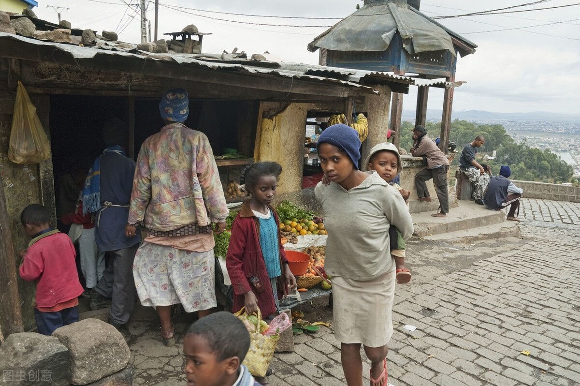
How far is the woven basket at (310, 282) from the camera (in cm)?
483.2
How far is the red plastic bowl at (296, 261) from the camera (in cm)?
473.8
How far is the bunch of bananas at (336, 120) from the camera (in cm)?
606.2
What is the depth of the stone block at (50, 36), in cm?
349.2
